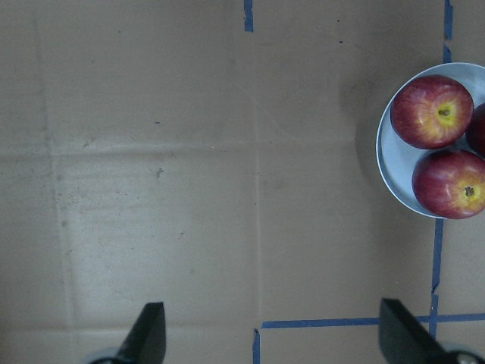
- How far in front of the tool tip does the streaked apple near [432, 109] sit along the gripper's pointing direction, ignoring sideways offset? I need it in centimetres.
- 20.6 centimetres
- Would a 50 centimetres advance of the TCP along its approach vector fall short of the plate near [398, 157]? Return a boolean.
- false
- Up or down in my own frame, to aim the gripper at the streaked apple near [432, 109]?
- up
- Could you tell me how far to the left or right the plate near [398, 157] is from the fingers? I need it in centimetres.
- right: 16.9 centimetres
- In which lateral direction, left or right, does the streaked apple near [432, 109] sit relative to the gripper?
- right
